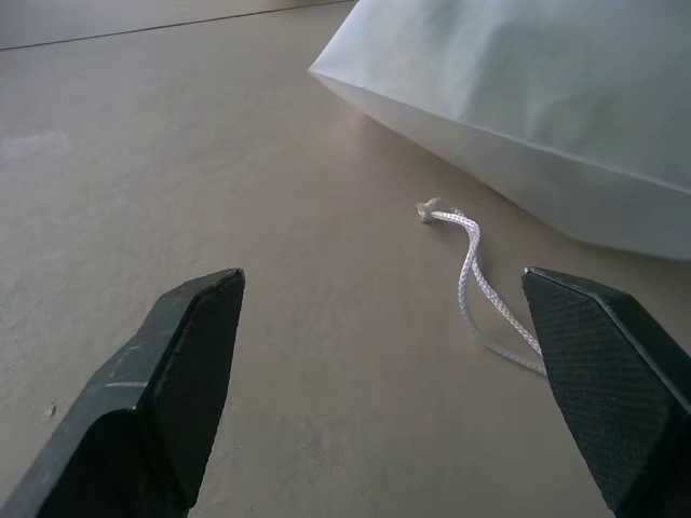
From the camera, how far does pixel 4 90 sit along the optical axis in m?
0.18

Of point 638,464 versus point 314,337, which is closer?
point 638,464

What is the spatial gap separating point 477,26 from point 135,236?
5.77 inches

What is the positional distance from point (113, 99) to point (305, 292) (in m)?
0.13

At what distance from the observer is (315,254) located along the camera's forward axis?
0.505 feet

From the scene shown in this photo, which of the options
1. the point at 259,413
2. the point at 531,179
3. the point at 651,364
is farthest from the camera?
the point at 531,179

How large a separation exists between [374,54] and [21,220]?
0.14m

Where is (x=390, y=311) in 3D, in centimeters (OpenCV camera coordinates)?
(1.5, 1.8, 14.4)

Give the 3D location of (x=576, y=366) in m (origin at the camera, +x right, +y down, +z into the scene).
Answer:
(0.042, 0.020, 0.078)

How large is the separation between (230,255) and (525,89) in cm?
12.2

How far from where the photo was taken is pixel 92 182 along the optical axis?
0.16m

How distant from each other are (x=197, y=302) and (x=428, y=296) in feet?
0.31

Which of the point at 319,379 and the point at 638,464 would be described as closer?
the point at 638,464

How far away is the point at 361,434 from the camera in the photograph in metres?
0.11

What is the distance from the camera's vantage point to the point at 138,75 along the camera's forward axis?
0.20m

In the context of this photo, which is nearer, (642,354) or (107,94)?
(642,354)

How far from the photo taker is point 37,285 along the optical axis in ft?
0.41

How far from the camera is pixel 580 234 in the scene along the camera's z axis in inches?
7.36

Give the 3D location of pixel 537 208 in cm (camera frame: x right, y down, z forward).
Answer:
(8.2, -2.2, 18.3)

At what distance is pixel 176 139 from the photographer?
0.588 ft

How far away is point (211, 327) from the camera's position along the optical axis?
3.13 inches

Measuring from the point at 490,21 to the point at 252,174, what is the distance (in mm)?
109

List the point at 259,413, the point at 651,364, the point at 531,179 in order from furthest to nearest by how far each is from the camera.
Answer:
the point at 531,179 > the point at 259,413 > the point at 651,364
